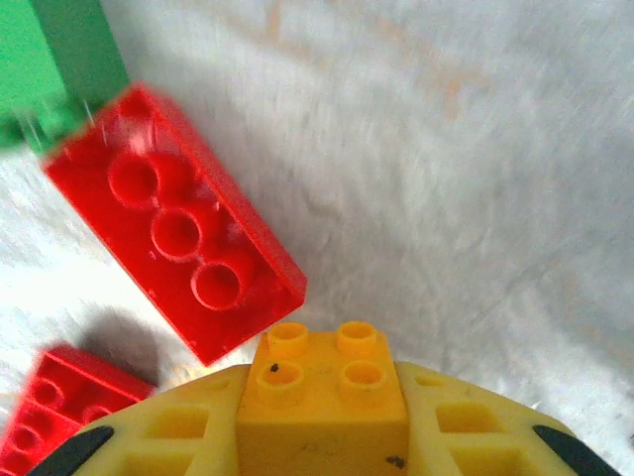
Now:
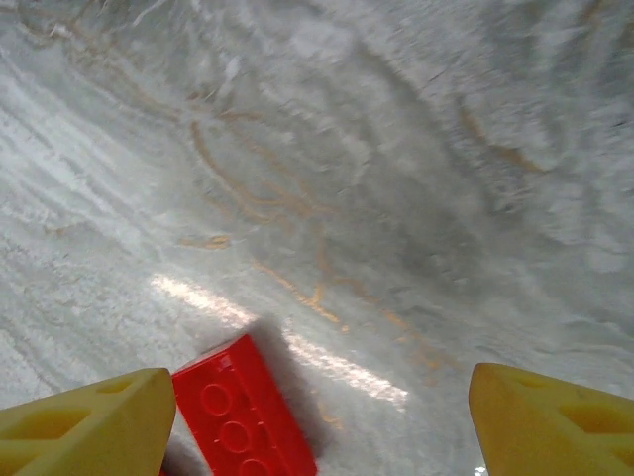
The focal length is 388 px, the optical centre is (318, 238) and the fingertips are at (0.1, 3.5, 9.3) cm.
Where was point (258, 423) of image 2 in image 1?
[213, 207]
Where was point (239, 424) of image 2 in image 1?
[180, 212]
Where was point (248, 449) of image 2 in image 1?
[201, 251]
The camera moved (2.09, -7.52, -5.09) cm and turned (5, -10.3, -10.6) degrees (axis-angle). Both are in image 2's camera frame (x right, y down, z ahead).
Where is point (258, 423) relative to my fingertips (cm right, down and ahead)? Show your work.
Same point in image 1: (213, 207)
Lens distortion: small
Without the rotation = (213, 207) rotated by (-5, 10.3, 10.6) degrees = (289, 229)
Shift in y = 229 - 423 = -194 px
Pixels from centre = 229 - 238 = -9 px
Depth = (focal length * move down - pixels from centre * move ahead) / shift = (388 * (-7.52) - (-9) * (-5.09)) / (-194) = (-2917.76 - 45.81) / (-194) = -2963.57 / (-194) = 15.3 cm
Right of the camera = (x - centre x) * depth / focal length = (258 - 318) * 15.3 / 388 = -2.4 cm
Down from the camera = (y - centre y) * depth / focal length = (423 - 238) * 15.3 / 388 = 7.3 cm
From the fingertips = (right, down, depth) - fingertips = (-2.4, 7.3, 15.3) - (0.1, 3.5, 9.3) = (-2.5, 3.8, 6.0) cm
Between the fingers? no
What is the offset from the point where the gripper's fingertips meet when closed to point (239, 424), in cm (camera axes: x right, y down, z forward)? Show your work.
Same point in image 1: (180, 212)
Lens distortion: small
Without the rotation = (180, 212) rotated by (-5, 10.3, 10.6) degrees = (258, 229)
Shift in y = 229 - 424 = -195 px
Pixels from centre = 229 - 238 = -9 px
Depth = (focal length * move down - pixels from centre * move ahead) / shift = (388 * (-7.52) - (-9) * (-5.09)) / (-195) = (-2917.76 - 45.81) / (-195) = -2963.57 / (-195) = 15.2 cm
Right of the camera = (x - centre x) * depth / focal length = (239 - 318) * 15.2 / 388 = -3.1 cm
Down from the camera = (y - centre y) * depth / focal length = (424 - 238) * 15.2 / 388 = 7.3 cm
From the fingertips = (right, down, depth) - fingertips = (-3.1, 7.3, 15.2) - (0.1, 3.5, 9.3) = (-3.2, 3.8, 5.9) cm
Between the fingers? no
